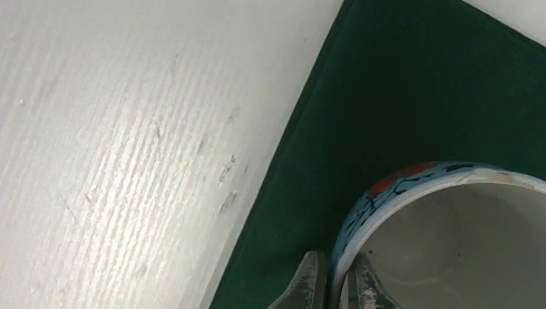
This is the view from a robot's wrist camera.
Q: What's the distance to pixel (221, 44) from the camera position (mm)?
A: About 214 mm from the camera.
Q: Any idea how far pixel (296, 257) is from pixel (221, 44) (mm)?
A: It's about 99 mm.
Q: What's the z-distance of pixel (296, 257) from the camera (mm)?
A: Around 221 mm.
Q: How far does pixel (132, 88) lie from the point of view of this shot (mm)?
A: About 218 mm.
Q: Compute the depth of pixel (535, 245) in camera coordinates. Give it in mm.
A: The camera is 146 mm from pixel (535, 245).
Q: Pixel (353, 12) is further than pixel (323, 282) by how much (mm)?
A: By about 89 mm.
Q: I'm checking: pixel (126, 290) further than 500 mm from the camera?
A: no
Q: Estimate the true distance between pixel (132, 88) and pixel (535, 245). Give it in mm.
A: About 171 mm.
